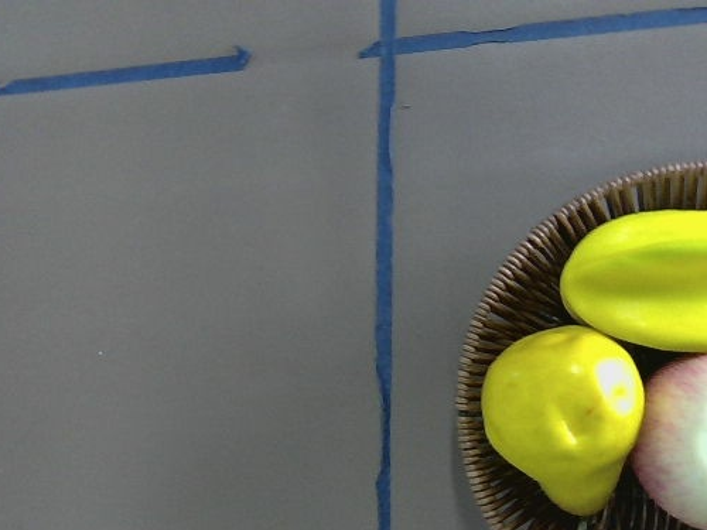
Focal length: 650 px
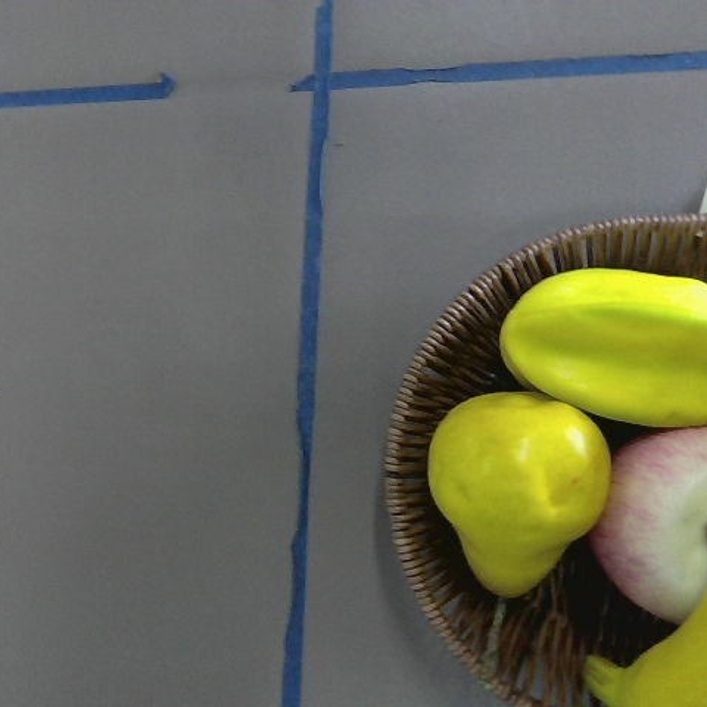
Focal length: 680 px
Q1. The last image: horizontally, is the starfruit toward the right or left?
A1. right

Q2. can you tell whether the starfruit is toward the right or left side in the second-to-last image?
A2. right

